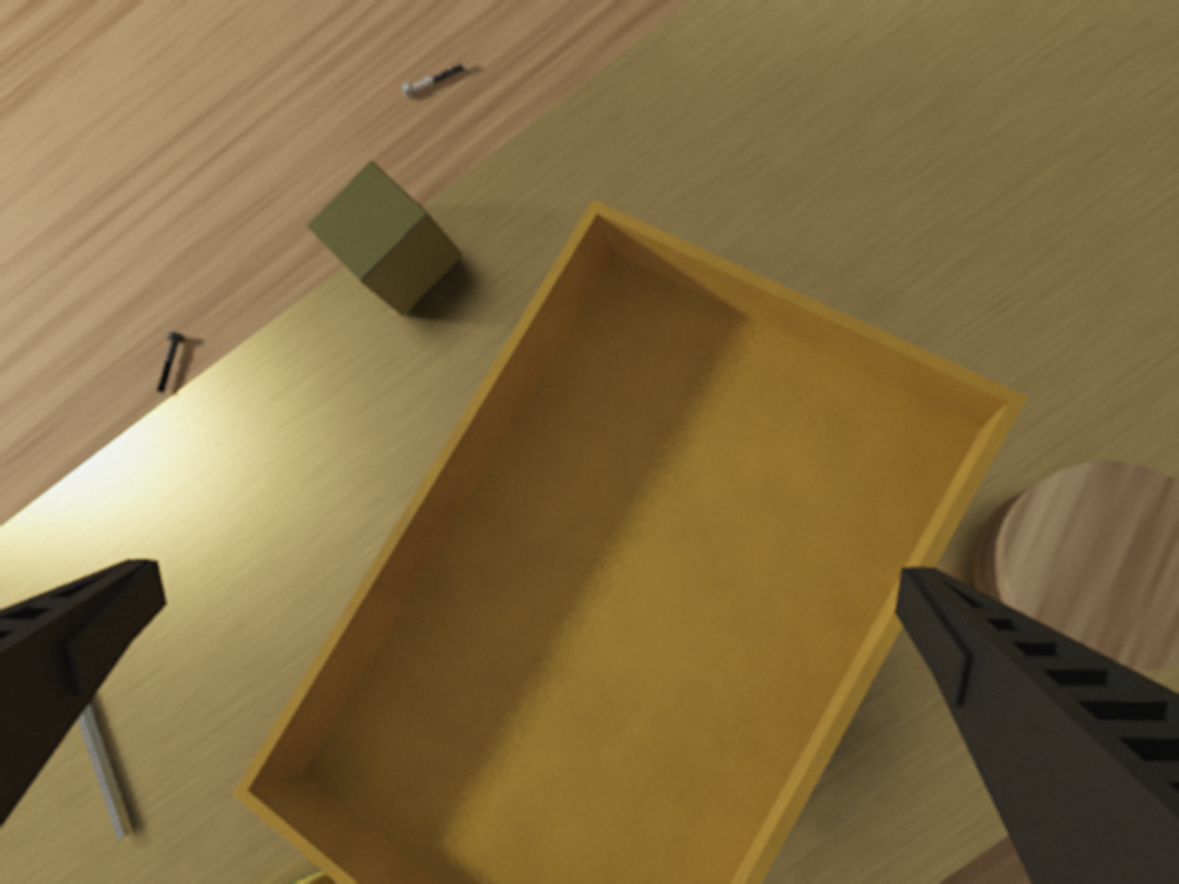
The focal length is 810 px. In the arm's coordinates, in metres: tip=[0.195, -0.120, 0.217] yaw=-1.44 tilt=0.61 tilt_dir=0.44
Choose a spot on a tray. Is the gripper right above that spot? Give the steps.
Tray: at (630, 584)
Where the gripper would land if lowered vertically: (651, 604)
Gap right in the picture ≈ -0.006 m
Gap up in the picture ≈ 0.006 m
Picture right, in the arm's axes = (cos(yaw), sin(yaw)) = (cos(-1.44), sin(-1.44)) = (0.130, -0.991)
Picture up, in the arm's axes = (-sin(yaw), cos(yaw)) = (0.991, 0.130)
Move = gap right × picture right + gap up × picture up = -0.006 × (0.130, -0.991) + 0.006 × (0.991, 0.130) = (0.005, 0.007) m
New position = tip + move = (0.195, -0.120) + (0.005, 0.007) = (0.200, -0.113) m
Distance to move = √(0.005² + 0.007²) = 0.009 m
Lined up (within 0.02 m)? 0.009 < 0.02, so yes
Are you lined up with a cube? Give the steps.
Cube: at (385, 238)
Where the gripper would land if lowered vertically: (651, 604)
Gap right in the picture ≈ -0.077 m
Gap up in the picture ≈ 0.109 m
Picture right, in the arm's axes = (cos(yaw), sin(yaw)) = (cos(-1.44), sin(-1.44)) = (0.130, -0.991)
Picture up, in the arm's axes = (-sin(yaw), cos(yaw)) = (0.991, 0.130)
Move = gap right × picture right + gap up × picture up = -0.077 × (0.130, -0.991) + 0.109 × (0.991, 0.130) = (0.098, 0.090) m
New position = tip + move = (0.195, -0.120) + (0.098, 0.090) = (0.293, -0.030) m
Distance to move = √(0.098² + 0.090²) = 0.133 m
Lined up (within 0.02 m)? 0.133 ≥ 0.02, so no
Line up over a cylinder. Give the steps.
Cylinder: at (1091, 558)
Where the gripper would land if lowered vertically: (651, 604)
Gap right in the picture ≈ 0.105 m
Gap up in the picture ≈ 0.010 m
Picture right, in the arm's axes = (cos(yaw), sin(yaw)) = (cos(-1.44), sin(-1.44)) = (0.130, -0.991)
Picture up, in the arm's axes = (-sin(yaw), cos(yaw)) = (0.991, 0.130)
Move = gap right × picture right + gap up × picture up = 0.105 × (0.130, -0.991) + 0.010 × (0.991, 0.130) = (0.024, -0.103) m
New position = tip + move = (0.195, -0.120) + (0.024, -0.103) = (0.219, -0.223) m
Distance to move = √(0.024² + (-0.103)²) = 0.106 m
Lined up to begin with (within 0.02 m)? 0.106 ≥ 0.02, so no
